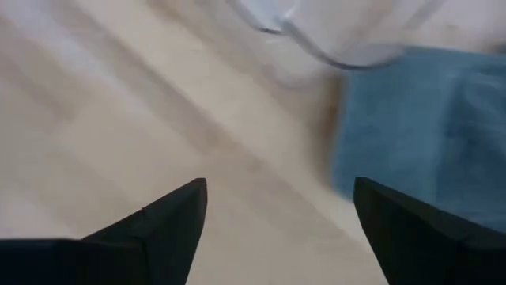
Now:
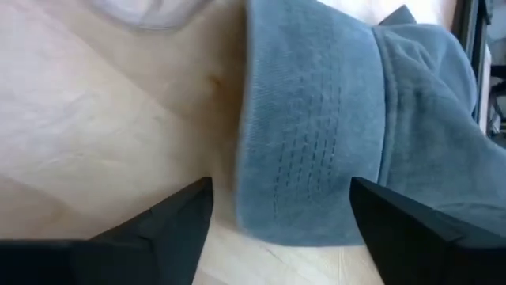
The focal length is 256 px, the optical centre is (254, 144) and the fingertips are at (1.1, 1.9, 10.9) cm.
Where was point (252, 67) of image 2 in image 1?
[344, 116]
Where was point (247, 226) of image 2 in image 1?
[336, 184]
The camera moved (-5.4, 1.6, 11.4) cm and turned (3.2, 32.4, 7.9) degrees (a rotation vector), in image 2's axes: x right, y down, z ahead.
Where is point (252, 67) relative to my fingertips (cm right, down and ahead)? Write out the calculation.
Match in image 1: (344, 116)
Lens distortion: small
Without the rotation = (344, 116) rotated by (-3.2, -32.4, -7.9) degrees = (192, 130)
Disparity in y = 130 - 67 = 63 px
Pixels from centre = 130 - 144 = -14 px
Depth = (focal length * move down - pixels from centre * move ahead) / disparity = (256 * 1.6 - (-14) * 11.4) / 63 = (409.6 - (-159.6)) / 63 = 569.2 / 63 = 9.0 cm
Right of the camera = (x - centre x) * depth / focal length = (252 - 254) * 9.0 / 256 = -0.1 cm
Down from the camera = (y - centre y) * depth / focal length = (67 - 144) * 9.0 / 256 = -2.7 cm
Offset = (right, down, depth) - fingertips = (-0.1, -2.7, 9.0) - (1.1, 1.9, 10.9) = (-1.2, -4.6, -1.9) cm
Would the fingertips close on that exact spot? no
